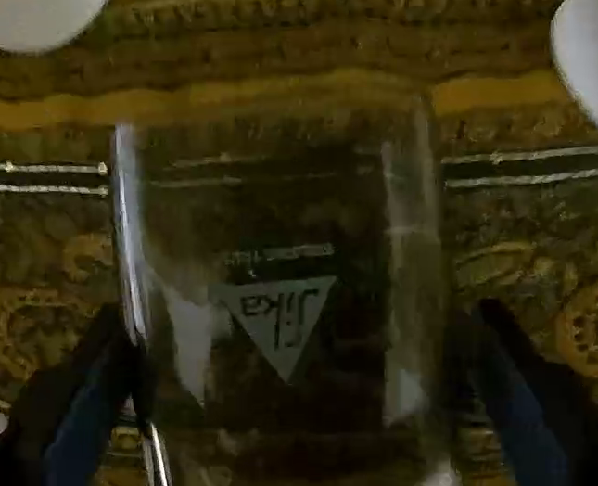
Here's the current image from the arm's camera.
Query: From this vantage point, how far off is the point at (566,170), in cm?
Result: Maybe 14.0 cm.
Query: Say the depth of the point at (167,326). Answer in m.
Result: Approximately 0.095 m.
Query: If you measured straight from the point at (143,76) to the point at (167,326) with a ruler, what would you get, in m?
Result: That's roughly 0.095 m.
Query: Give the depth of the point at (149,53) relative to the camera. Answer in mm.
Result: The depth is 162 mm.
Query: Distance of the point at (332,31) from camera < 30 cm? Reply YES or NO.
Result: YES
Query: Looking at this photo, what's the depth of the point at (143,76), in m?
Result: 0.162 m, roughly.
